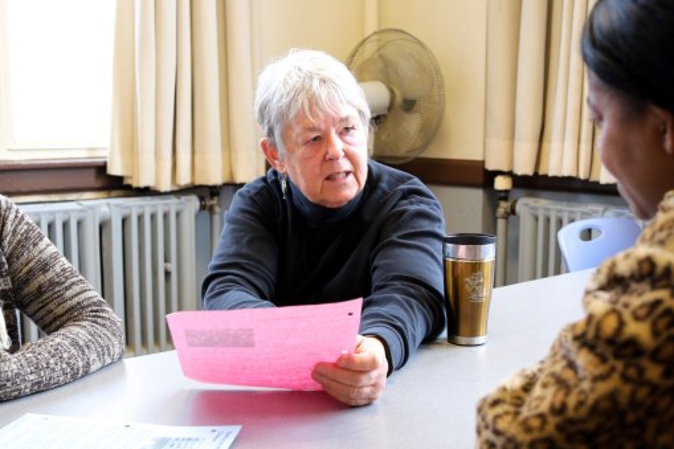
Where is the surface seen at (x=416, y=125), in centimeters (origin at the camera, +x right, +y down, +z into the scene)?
(33, -41, 346)

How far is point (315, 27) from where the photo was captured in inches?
148

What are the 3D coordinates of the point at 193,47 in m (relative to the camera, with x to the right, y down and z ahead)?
(-0.55, -0.68, 3.19)

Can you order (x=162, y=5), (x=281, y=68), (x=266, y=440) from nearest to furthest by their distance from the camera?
(x=266, y=440) < (x=281, y=68) < (x=162, y=5)

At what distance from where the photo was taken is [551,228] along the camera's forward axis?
331 centimetres

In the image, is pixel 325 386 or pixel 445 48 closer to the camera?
pixel 325 386

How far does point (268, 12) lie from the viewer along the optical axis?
3.56 m

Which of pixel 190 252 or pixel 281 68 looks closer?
pixel 281 68

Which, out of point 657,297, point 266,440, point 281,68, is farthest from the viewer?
point 281,68

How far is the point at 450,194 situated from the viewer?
145 inches

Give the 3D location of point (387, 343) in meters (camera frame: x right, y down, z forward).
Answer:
(0.08, 0.19, 1.31)

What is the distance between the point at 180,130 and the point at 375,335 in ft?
6.70

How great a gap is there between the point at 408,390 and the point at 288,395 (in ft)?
0.61

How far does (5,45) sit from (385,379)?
87.4 inches

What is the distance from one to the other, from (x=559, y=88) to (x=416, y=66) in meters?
0.60

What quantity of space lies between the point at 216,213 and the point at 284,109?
5.74ft

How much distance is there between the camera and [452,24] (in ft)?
11.9

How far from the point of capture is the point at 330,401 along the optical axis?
47.9 inches

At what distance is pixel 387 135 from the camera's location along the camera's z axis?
3.55 m

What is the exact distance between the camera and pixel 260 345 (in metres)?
1.18

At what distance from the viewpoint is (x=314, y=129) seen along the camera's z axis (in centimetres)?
170

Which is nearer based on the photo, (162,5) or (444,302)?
(444,302)

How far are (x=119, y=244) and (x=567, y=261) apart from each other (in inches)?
64.6
